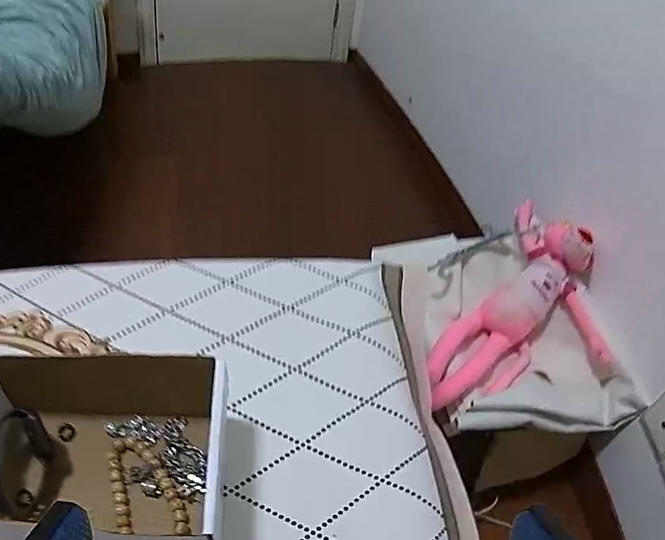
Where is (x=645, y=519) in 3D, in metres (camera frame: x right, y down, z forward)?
(0.505, 0.361, 0.613)

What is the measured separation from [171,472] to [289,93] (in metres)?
1.787

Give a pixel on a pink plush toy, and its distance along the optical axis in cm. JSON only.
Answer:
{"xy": [518, 306], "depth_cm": 78.1}

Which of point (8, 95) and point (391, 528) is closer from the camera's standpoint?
point (391, 528)

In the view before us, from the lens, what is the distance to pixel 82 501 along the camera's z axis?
285 mm

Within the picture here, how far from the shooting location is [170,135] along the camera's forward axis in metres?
1.558

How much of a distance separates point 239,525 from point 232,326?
0.174 m

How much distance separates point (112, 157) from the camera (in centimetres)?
143.2

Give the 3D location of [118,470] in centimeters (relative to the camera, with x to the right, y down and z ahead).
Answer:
(-14.6, 13.2, 30.2)

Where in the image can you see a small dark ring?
(68,433)

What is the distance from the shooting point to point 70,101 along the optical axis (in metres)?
1.040

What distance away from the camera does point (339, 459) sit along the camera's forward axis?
1.113ft

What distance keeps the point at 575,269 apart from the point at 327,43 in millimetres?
1782

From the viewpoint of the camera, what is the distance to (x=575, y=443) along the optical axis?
28.93 inches

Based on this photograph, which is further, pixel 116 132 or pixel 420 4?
pixel 116 132

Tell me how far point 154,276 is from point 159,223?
31.94 inches

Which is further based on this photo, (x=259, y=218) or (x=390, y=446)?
(x=259, y=218)

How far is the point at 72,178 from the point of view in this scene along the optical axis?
52.47 inches

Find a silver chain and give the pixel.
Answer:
[169, 450]

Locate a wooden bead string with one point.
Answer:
[140, 487]

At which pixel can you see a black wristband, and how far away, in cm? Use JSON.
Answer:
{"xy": [21, 458], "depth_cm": 29.8}

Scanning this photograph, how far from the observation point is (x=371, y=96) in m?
1.961
